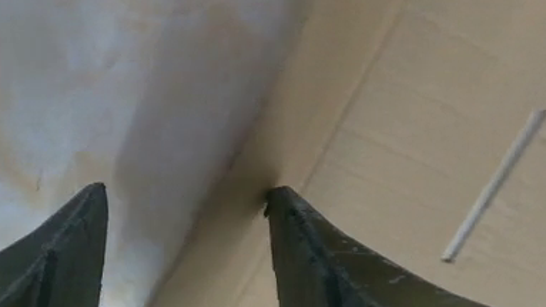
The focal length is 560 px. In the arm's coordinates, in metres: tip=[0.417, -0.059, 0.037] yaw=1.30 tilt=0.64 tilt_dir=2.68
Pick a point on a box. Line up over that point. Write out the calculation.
Box: pixel (479, 13)
Spot straight below the gripper: (186, 177)
Gap right in the image ≈ 0.089 m
Gap up in the image ≈ 0.046 m
Image right, in the arm's axes = (cos(yaw), sin(yaw)) = (cos(1.30), sin(1.30)) = (0.267, 0.964)
Image up, in the arm's axes = (-sin(yaw), cos(yaw)) = (-0.964, 0.267)
Move = gap right × image right + gap up × image up = 0.089 × (0.267, 0.964) + 0.046 × (-0.964, 0.267) = (-0.021, 0.098) m
Target = tip + move = (0.417, -0.059) + (-0.021, 0.098) = (0.396, 0.039) m
Length of the move = √((-0.021)² + 0.098²) = 0.100 m
Lined up to begin with (within 0.02 m)? 0.100 ≥ 0.02, so no
